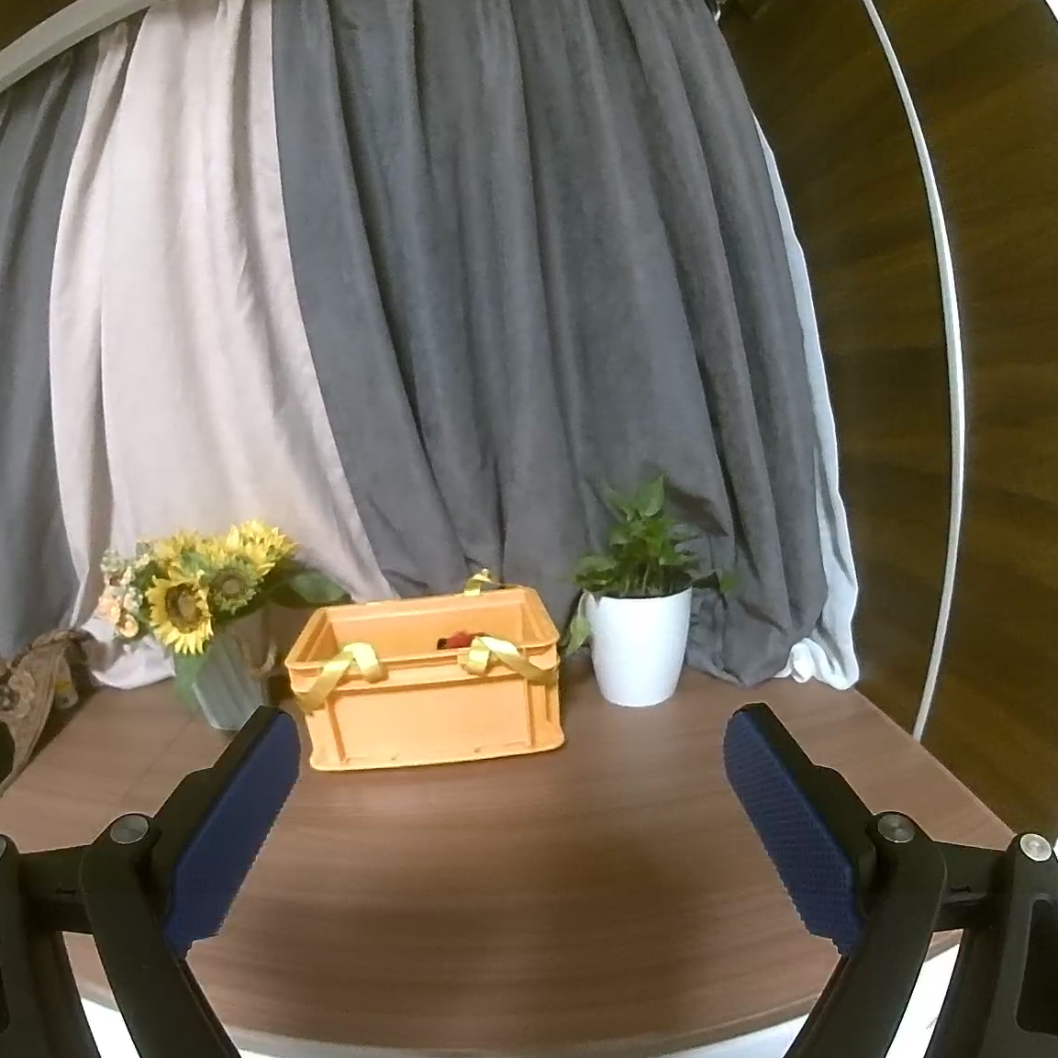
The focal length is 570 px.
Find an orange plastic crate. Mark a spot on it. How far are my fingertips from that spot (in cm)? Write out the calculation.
Where the fingertips would meet: at (514, 703), depth ~ 12.9 cm
Orange plastic crate: at (434, 697), depth ~ 57.6 cm
Ahead = object depth - fingertip depth = 57.6 - 12.9 = 44.7 cm
Right of the fingertips ~ -8.0 cm
Down from the fingertips ~ 12.1 cm
Distance = sqrt(ahead**2 + right**2 + down**2) = sqrt(44.7**2 + (-8.0)**2 + 12.1**2) = 47.0 cm
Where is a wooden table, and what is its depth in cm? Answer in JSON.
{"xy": [503, 872], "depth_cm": 43.1}
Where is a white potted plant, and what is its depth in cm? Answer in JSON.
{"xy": [636, 651], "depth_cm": 66.0}
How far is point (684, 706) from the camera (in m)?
0.68
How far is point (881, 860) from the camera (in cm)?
6.0
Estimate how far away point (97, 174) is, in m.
0.59
